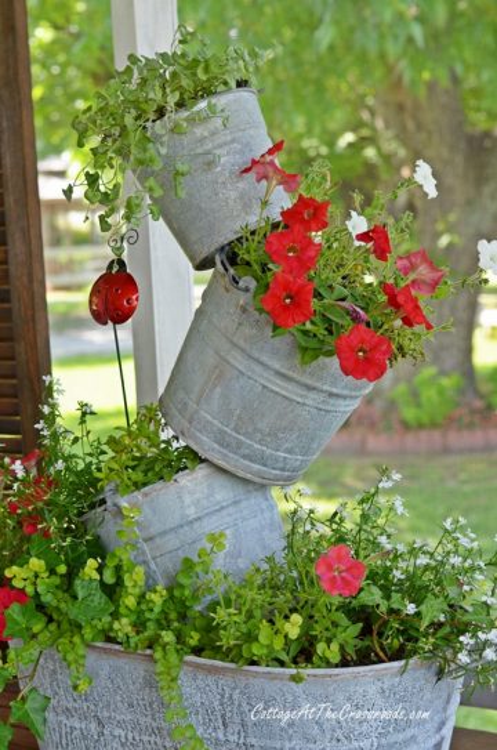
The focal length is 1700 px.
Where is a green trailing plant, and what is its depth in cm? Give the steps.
Location: (135, 120)
Endpoints: (89, 203), (229, 46)
Apparent size = sqrt((229 - 89)^2 + (203 - 46)^2) = 210 px
Physical size: about 29.0 cm
Distance from the camera = focal length * physical size / apparent size = 1700 * 29.0 / 210 = 234.8 cm
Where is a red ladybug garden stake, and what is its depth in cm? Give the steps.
Location: (115, 305)
Endpoints: (112, 261), (129, 426)
Apparent size = sqrt((129 - 112)^2 + (426 - 261)^2) = 166 px
Physical size: about 24.2 cm
Distance from the camera = focal length * physical size / apparent size = 1700 * 24.2 / 166 = 247.8 cm
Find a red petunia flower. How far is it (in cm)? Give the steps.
Location: (363, 352)
Endpoints: (338, 336), (385, 369)
Apparent size = sqrt((385 - 338)^2 + (369 - 336)^2) = 57 px
Physical size: about 7.3 cm
Distance from the camera = focal length * physical size / apparent size = 1700 * 7.3 / 57 = 217.7 cm
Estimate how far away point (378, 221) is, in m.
2.350
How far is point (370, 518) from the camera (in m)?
2.375
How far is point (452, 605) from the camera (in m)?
2.313
